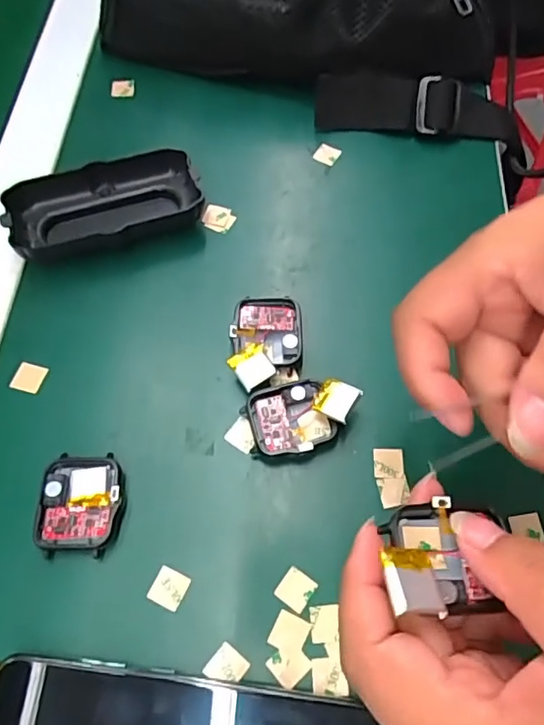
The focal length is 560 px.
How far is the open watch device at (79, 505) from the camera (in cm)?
27.0
